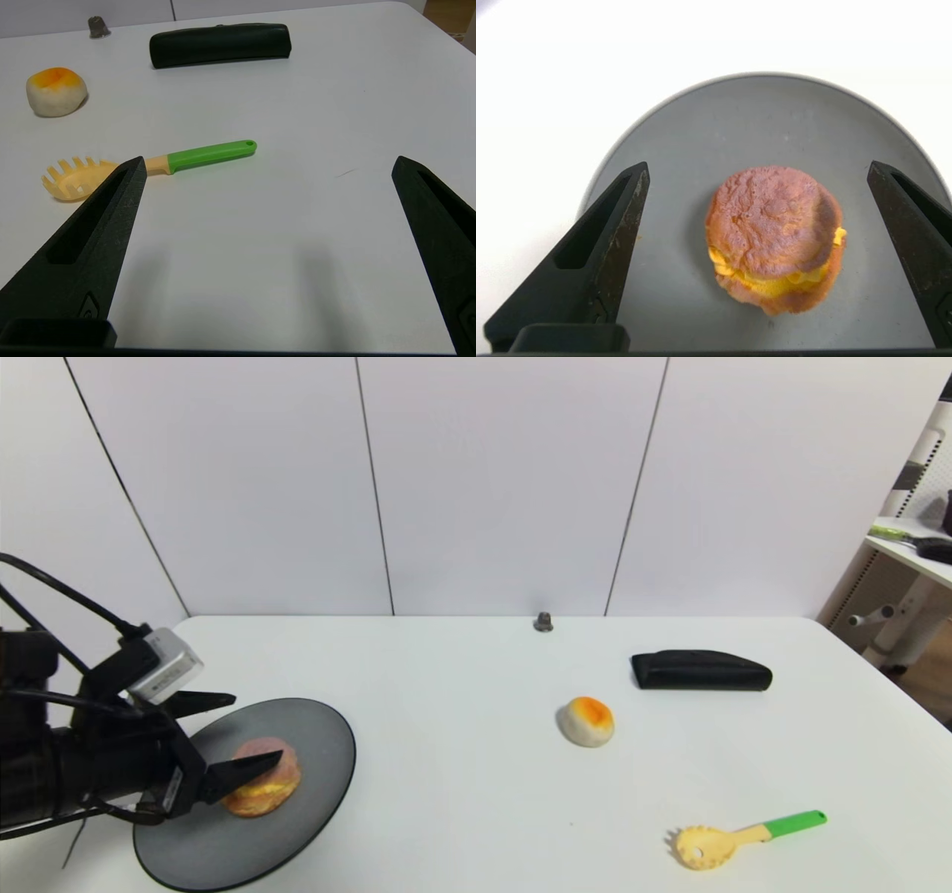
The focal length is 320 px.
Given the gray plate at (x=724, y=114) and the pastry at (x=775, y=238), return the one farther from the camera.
Between the gray plate at (x=724, y=114) and the pastry at (x=775, y=238), the one lying at greater depth is the gray plate.

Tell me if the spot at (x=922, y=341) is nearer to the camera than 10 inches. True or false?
True.

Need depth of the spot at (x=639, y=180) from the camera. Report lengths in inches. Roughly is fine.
The picture puts the spot at (x=639, y=180) at a depth of 4 inches.

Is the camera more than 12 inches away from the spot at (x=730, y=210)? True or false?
False.

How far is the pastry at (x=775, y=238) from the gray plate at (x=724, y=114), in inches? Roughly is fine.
The distance of the pastry at (x=775, y=238) from the gray plate at (x=724, y=114) is about 4 inches.

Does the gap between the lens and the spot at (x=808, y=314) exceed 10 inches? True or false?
False.

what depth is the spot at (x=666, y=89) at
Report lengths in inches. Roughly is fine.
Along the camera's viewing axis, the spot at (x=666, y=89) is 10 inches out.

